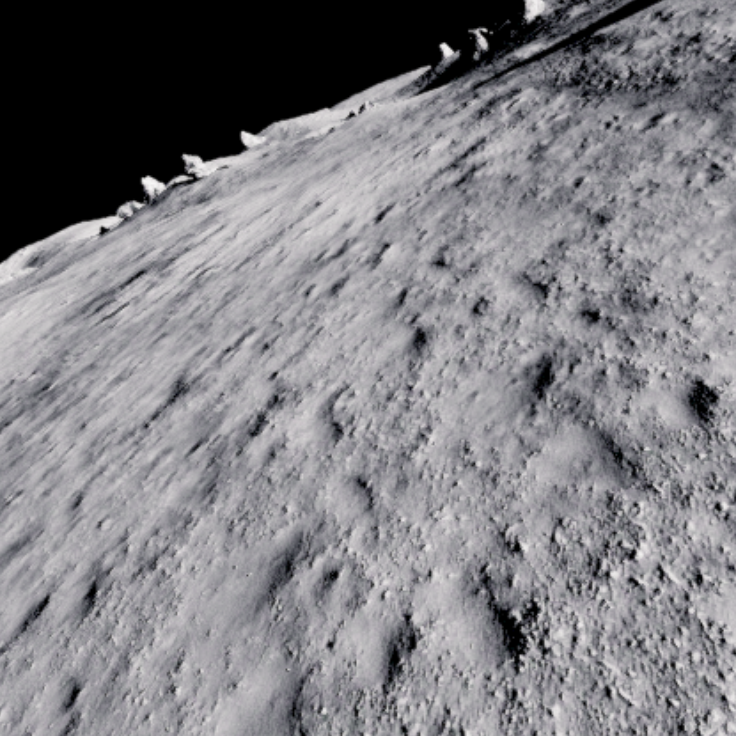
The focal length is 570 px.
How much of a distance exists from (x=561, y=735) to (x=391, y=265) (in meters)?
9.94

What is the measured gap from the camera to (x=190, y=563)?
7630mm

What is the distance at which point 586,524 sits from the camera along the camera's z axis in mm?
5647

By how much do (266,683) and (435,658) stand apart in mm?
1776

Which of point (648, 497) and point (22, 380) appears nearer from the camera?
point (648, 497)

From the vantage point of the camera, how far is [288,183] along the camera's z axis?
28.7 meters

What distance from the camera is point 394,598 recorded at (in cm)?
589

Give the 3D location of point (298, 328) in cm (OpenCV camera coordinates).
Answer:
(-150, -85, 1214)

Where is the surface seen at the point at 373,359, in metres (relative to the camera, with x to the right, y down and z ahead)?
(0.08, -0.17, 9.87)

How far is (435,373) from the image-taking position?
8755 mm

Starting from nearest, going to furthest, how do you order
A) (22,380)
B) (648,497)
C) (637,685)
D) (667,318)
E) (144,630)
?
(637,685) < (648,497) < (144,630) < (667,318) < (22,380)

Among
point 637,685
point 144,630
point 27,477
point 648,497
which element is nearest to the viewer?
point 637,685

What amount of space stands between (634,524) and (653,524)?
0.55 ft

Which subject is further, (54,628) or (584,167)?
(584,167)

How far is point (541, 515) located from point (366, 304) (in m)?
6.72

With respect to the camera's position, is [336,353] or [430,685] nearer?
[430,685]

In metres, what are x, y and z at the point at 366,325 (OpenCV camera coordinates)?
(-0.05, -0.84, 10.99)

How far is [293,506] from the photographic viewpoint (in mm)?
7676

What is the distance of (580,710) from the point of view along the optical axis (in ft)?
14.5

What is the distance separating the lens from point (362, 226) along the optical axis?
16.0 m

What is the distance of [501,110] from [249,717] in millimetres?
20259

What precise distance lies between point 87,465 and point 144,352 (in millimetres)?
4636

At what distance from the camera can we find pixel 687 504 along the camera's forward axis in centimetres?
537
